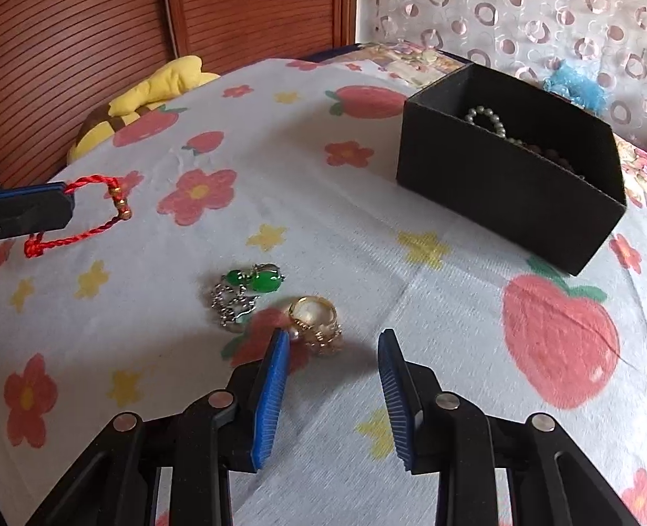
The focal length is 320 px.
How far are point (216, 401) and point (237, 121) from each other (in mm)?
244

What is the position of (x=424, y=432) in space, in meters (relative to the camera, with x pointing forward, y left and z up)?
(0.070, -0.025, -0.042)

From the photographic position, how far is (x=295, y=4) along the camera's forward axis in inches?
33.38

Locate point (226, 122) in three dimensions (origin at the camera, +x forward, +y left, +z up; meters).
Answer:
(0.256, 0.086, 0.122)

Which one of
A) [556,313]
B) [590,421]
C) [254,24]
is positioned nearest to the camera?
[590,421]

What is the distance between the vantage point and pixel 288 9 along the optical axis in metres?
0.84

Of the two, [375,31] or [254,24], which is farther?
[375,31]

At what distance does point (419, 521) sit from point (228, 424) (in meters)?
0.08

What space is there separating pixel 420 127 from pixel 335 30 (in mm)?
1251

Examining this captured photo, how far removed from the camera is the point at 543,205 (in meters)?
0.13

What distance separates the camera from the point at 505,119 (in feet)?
0.71

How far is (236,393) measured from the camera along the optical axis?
0.08 meters

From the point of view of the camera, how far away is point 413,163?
174 millimetres

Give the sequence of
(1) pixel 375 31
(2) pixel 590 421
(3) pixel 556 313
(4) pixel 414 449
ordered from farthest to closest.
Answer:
(1) pixel 375 31
(3) pixel 556 313
(2) pixel 590 421
(4) pixel 414 449

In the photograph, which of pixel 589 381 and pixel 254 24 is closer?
pixel 589 381

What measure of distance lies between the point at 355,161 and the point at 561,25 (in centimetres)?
195.1

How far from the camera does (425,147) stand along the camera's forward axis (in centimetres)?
16.1

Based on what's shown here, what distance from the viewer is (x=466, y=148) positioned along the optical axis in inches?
5.69

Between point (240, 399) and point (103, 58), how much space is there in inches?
34.05

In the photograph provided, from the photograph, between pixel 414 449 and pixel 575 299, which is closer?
pixel 414 449

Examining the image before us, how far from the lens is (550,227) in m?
0.14

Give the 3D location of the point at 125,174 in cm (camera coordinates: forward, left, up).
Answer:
(22.1, 16.2, 7.1)
